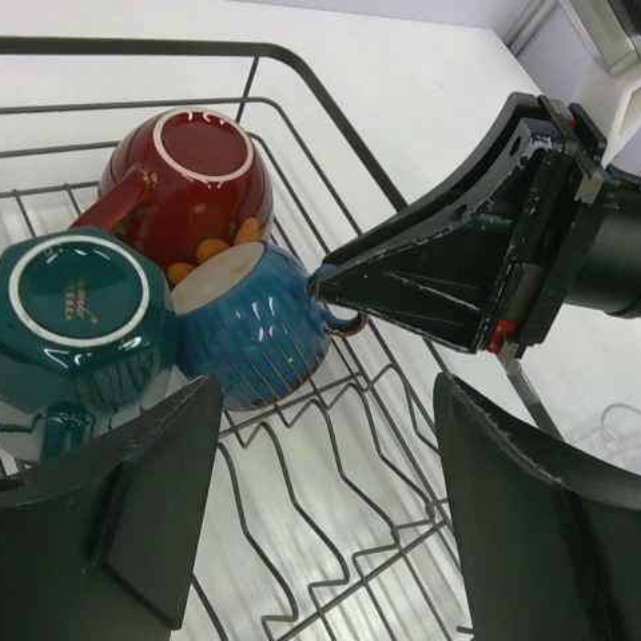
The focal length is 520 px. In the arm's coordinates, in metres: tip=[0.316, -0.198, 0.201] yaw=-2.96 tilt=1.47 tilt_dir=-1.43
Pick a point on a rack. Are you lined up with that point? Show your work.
Rack: pixel (329, 541)
Spot straight below the gripper: (201, 525)
Offset right in the picture: about 0.077 m
Offset up in the picture: about -0.003 m
Picture right, in the arm's axes = (cos(yaw), sin(yaw)) = (cos(-2.96), sin(-2.96)) = (-0.984, -0.181)
Picture up, in the arm's axes = (-sin(yaw), cos(yaw)) = (0.181, -0.984)
Move = offset right * picture right + offset up * picture up = 0.077 * (-0.984, -0.181) + (-0.003) * (0.181, -0.984) = (-0.076, -0.011) m
New position = tip + move = (0.316, -0.198) + (-0.076, -0.011) = (0.240, -0.209) m
Length of the move = sqrt((-0.076)^2 + (-0.011)^2) = 0.077 m
Lined up (within 0.02 m)? 0.077 >= 0.02, so no
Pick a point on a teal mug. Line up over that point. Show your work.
Teal mug: pixel (72, 330)
Spot straight below the gripper: (201, 525)
Offset right in the picture: about -0.077 m
Offset up in the picture: about 0.035 m
Picture right, in the arm's axes = (cos(yaw), sin(yaw)) = (cos(-2.96), sin(-2.96)) = (-0.984, -0.181)
Picture up, in the arm's axes = (-sin(yaw), cos(yaw)) = (0.181, -0.984)
Move = offset right * picture right + offset up * picture up = -0.077 * (-0.984, -0.181) + 0.035 * (0.181, -0.984) = (0.082, -0.021) m
New position = tip + move = (0.316, -0.198) + (0.082, -0.021) = (0.398, -0.219) m
Length of the move = sqrt(0.082^2 + (-0.021)^2) = 0.085 m
Already lined up (within 0.02 m)? 0.085 >= 0.02, so no
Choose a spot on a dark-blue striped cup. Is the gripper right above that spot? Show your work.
Dark-blue striped cup: pixel (254, 330)
Spot straight below the gripper: (201, 525)
Offset right in the picture: about -0.004 m
Offset up in the picture: about 0.068 m
Picture right, in the arm's axes = (cos(yaw), sin(yaw)) = (cos(-2.96), sin(-2.96)) = (-0.984, -0.181)
Picture up, in the arm's axes = (-sin(yaw), cos(yaw)) = (0.181, -0.984)
Move = offset right * picture right + offset up * picture up = -0.004 * (-0.984, -0.181) + 0.068 * (0.181, -0.984) = (0.016, -0.066) m
New position = tip + move = (0.316, -0.198) + (0.016, -0.066) = (0.332, -0.264) m
Length of the move = sqrt(0.016^2 + (-0.066)^2) = 0.068 m
Lined up (within 0.02 m)? 0.068 >= 0.02, so no
